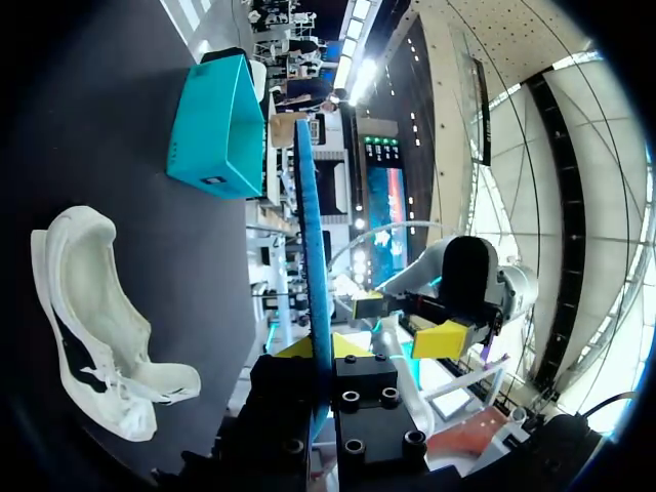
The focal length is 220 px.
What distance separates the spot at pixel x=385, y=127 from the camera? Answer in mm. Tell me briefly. Along the camera's viewing axis, the spot at pixel x=385, y=127 is 6247 millimetres out.
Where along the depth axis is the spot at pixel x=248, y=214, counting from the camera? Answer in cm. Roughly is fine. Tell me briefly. The estimated depth of the spot at pixel x=248, y=214 from the camera is 246 centimetres.
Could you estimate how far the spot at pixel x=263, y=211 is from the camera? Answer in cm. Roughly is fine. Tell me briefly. In this image, the depth of the spot at pixel x=263, y=211 is roughly 286 centimetres.
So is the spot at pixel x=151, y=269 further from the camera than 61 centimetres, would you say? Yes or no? No
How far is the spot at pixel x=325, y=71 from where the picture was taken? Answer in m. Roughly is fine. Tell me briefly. In this image, the depth of the spot at pixel x=325, y=71 is roughly 4.98 metres.
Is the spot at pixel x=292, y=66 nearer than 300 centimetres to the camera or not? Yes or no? No
